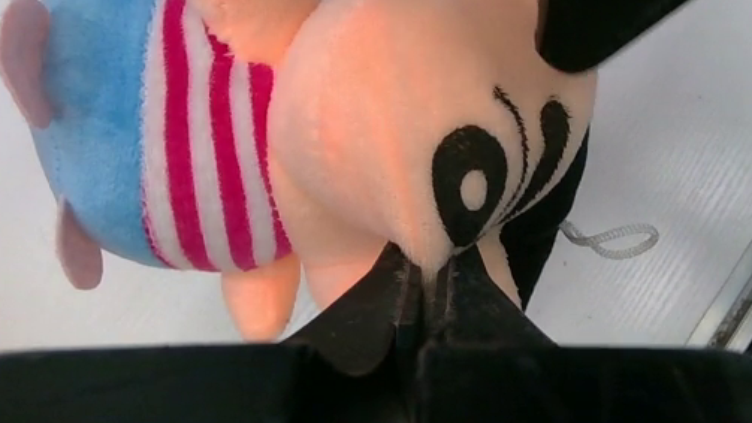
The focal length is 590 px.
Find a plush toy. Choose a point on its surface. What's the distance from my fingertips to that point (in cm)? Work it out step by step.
Where the fingertips would meet: at (436, 236), depth ≈ 14.9 cm
Plush toy: at (248, 127), depth ≈ 13.4 cm
Forward = object depth - fingertip depth = 13.4 - 14.9 = -1.5 cm
Right of the fingertips ≈ -4.2 cm
Down from the fingertips ≈ -2.7 cm
Straight-line distance = √(forward² + right² + down²) = √((-1.5)² + (-4.2)² + (-2.7)²) = 5.2 cm
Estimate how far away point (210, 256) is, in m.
0.151
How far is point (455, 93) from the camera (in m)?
0.108
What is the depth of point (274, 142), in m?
0.128
